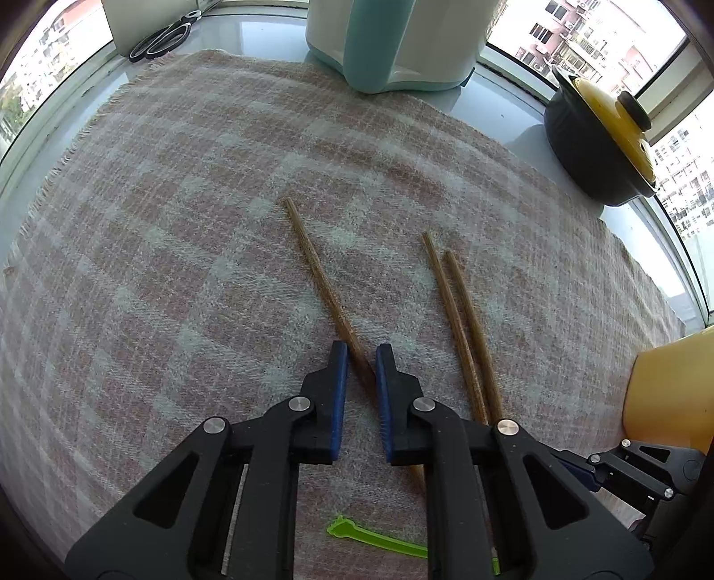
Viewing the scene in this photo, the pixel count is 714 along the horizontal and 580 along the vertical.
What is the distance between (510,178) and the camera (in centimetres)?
18.4

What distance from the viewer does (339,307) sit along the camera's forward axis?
5.19 inches

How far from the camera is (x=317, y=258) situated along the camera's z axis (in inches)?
5.39

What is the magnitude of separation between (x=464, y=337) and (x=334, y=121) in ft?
0.528

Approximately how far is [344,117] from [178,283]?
5.97 inches

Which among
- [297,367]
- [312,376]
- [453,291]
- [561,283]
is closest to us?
[312,376]

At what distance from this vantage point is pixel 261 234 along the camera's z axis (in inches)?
5.33

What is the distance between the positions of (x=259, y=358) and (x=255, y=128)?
144 millimetres

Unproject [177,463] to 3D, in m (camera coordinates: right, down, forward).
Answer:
(-0.047, 0.047, 0.048)

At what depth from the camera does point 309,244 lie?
0.454ft

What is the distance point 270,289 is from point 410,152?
12.6cm

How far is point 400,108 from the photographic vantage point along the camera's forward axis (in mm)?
182

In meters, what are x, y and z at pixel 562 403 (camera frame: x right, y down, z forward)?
(0.142, 0.085, 0.139)

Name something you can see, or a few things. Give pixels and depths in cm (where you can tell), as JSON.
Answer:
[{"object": "pink plaid cloth", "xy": [187, 232], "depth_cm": 12.8}, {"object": "single chopstick", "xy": [319, 280], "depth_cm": 13.4}, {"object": "yellow lid", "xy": [608, 111]}, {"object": "yellow container", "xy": [670, 393]}]

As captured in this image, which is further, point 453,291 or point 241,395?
point 453,291

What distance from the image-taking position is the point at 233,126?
0.152 meters

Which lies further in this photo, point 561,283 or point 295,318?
point 561,283

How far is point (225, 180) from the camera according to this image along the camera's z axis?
0.140 metres
